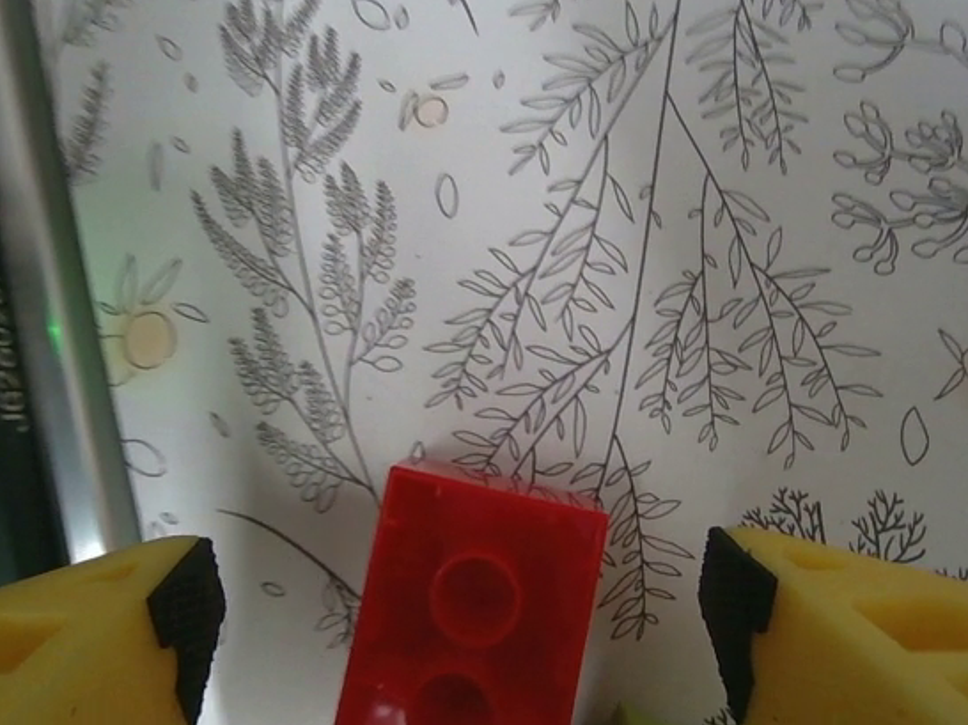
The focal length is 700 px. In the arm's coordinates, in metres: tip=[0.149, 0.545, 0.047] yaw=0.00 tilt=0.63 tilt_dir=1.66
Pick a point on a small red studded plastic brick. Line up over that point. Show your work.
Small red studded plastic brick: pixel (474, 610)
Where the gripper would land: (462, 559)
Gap right in the picture ≈ 0.001 m
Gap up in the picture ≈ -0.007 m
Picture right, in the arm's axes = (cos(yaw), sin(yaw)) = (cos(0.00), sin(0.00)) = (1.000, 0.000)
Picture up, in the arm's axes = (-sin(yaw), cos(yaw)) = (0.000, 1.000)
Move = gap right · picture right + gap up · picture up = 0.001 · (1.000, 0.000) + (-0.007) · (0.000, 1.000) = (0.001, -0.007) m
New position = tip + move = (0.149, 0.545) + (0.001, -0.007) = (0.150, 0.538) m
Length of the move = √(0.001² + (-0.007)²) = 0.007 m
Lined up to begin with (within 0.02 m)? 0.007 < 0.02, so yes
